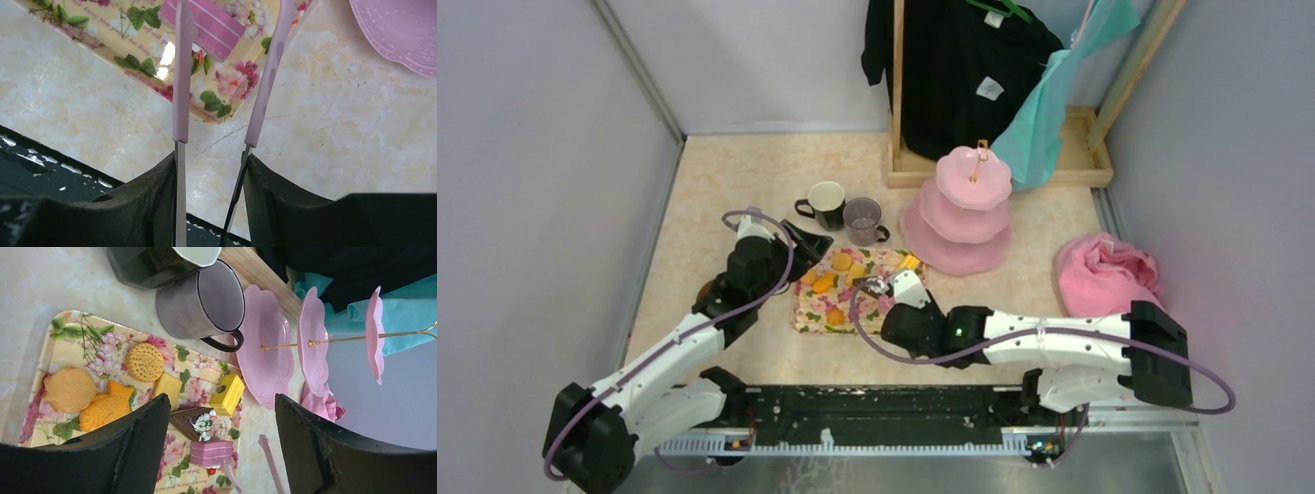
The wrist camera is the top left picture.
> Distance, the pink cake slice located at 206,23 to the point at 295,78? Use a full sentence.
From the pink cake slice located at 206,23 to the point at 295,78 it is 0.11 m.
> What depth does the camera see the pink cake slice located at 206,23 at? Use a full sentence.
The pink cake slice located at 206,23 appears at a camera distance of 0.18 m.
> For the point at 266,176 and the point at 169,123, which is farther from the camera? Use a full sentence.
Of the point at 266,176 and the point at 169,123, the one sitting further away is the point at 169,123.
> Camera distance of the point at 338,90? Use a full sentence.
Relative to the camera, the point at 338,90 sits at a depth of 0.24 m.
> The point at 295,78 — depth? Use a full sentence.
The point at 295,78 lies at roughly 0.23 m from the camera.
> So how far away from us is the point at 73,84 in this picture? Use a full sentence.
The point at 73,84 appears at a camera distance of 0.20 m.
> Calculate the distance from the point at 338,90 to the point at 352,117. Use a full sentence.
The estimated distance from the point at 352,117 to the point at 338,90 is 0.04 m.
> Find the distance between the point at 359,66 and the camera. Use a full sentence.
The distance from the camera to the point at 359,66 is 0.24 m.
